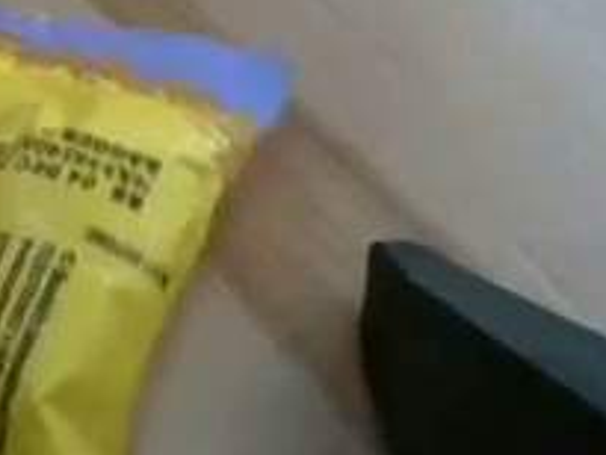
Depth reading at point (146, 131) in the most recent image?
4.0 inches

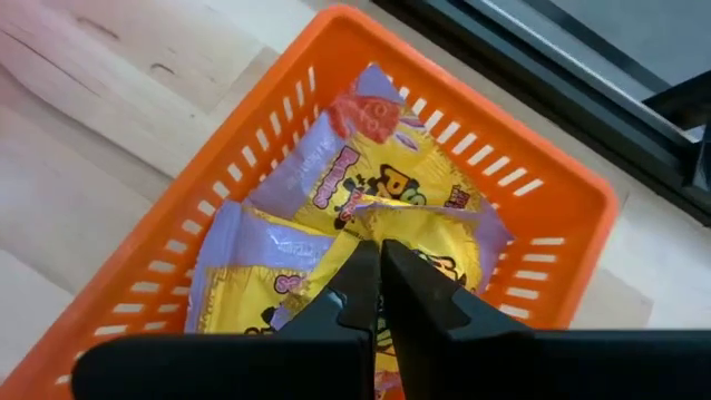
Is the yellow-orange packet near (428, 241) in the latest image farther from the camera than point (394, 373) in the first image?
Yes

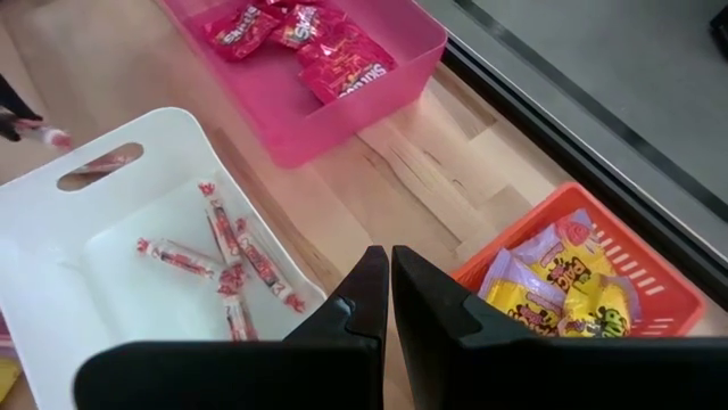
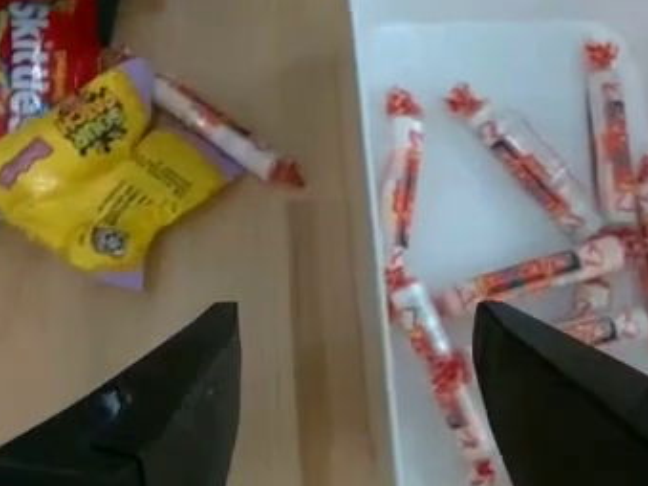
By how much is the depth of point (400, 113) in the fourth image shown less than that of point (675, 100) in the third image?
50.2 inches

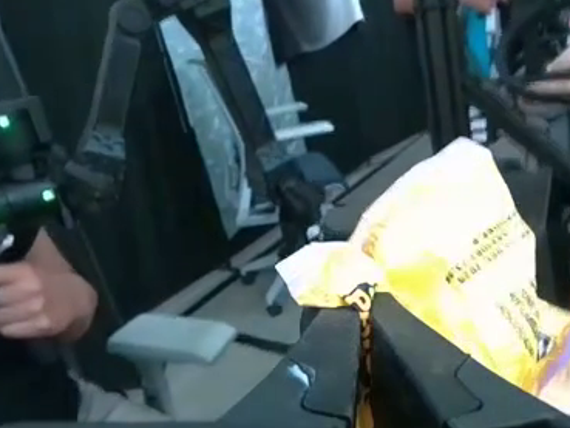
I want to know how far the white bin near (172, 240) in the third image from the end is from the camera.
11.3 inches

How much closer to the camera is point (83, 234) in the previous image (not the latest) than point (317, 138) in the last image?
114.9 inches

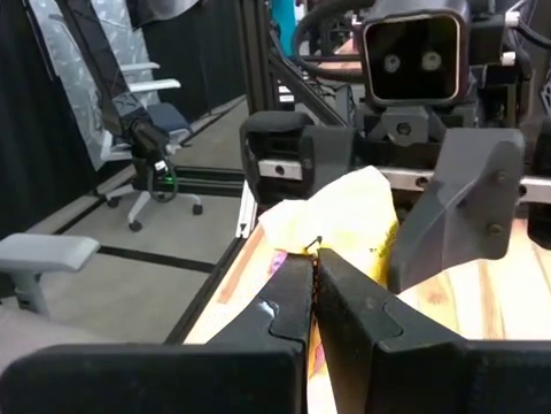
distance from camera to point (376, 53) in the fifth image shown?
132.1 inches

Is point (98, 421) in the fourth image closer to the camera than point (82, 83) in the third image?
Yes

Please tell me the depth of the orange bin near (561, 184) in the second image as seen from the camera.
4.7 inches

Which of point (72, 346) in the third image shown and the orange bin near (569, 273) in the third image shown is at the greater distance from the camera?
The orange bin near (569, 273) in the third image shown

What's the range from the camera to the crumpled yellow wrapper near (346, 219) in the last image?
4.7 inches

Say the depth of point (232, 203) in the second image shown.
4.5 inches

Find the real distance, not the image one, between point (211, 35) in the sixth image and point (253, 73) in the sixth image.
118.8 inches

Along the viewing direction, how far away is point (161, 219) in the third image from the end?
8.3 inches

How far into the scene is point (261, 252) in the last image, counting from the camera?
20.4 inches

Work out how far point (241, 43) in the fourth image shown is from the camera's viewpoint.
9.7 inches

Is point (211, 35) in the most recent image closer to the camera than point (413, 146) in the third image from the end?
No

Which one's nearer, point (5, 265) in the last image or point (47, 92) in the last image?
Point (5, 265) in the last image

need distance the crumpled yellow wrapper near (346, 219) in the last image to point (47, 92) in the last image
102.7 inches

